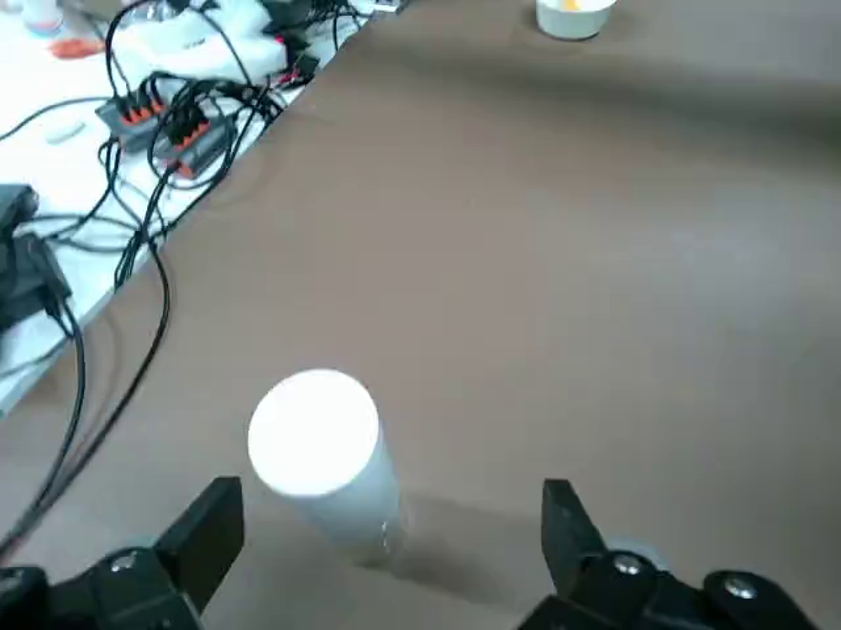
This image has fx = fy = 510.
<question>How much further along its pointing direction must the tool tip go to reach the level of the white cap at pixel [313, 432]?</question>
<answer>Roughly 7 cm.</answer>
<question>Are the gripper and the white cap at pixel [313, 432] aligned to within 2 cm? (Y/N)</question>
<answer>N.</answer>
